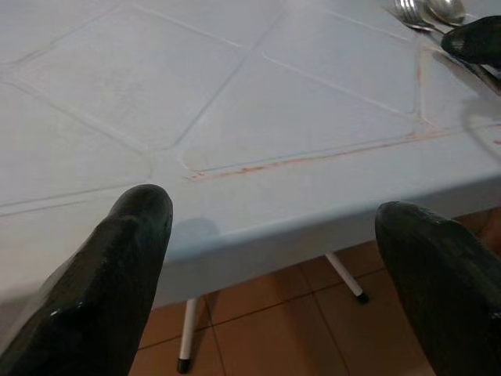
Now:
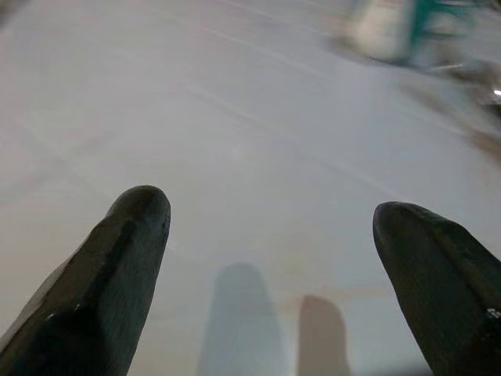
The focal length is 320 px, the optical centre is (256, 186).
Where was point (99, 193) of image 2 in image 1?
[28, 99]
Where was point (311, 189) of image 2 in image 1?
[244, 86]
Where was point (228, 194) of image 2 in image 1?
[162, 93]
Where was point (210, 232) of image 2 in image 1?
[145, 123]
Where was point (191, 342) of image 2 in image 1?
hidden
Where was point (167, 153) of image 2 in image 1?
[98, 63]
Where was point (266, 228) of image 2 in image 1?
[200, 117]
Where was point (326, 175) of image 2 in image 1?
[259, 74]
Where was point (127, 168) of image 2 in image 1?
[57, 77]
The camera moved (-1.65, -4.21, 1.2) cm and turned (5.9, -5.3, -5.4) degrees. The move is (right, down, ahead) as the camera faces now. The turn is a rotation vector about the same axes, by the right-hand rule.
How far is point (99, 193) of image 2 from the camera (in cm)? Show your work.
Same point in image 1: (28, 99)
Lens distortion: small
With the camera's turn undone = (28, 99) rotated by (-5.9, 5.3, 5.4) degrees = (82, 119)
Parallax in y = 119 - 193 = -74 px
Pixels from centre = 119 - 186 = -67 px
Depth = (focal length × move down - pixels from centre × move ahead) / parallax = (320 × (-4.21) - (-67) × 1.2) / (-74) = (-1347.2 - (-80.4)) / (-74) = -1266.8 / (-74) = 17.1 cm
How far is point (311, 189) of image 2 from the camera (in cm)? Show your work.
Same point in image 1: (244, 86)
Lens distortion: small
With the camera's turn undone = (244, 86) rotated by (-5.9, 5.3, 5.4) degrees = (281, 122)
Parallax in y = 122 - 189 = -67 px
Pixels from centre = 122 - 186 = -64 px
Depth = (focal length × move down - pixels from centre × move ahead) / parallax = (320 × (-4.21) - (-64) × 1.2) / (-67) = (-1347.2 - (-76.8)) / (-67) = -1270.4 / (-67) = 19.0 cm
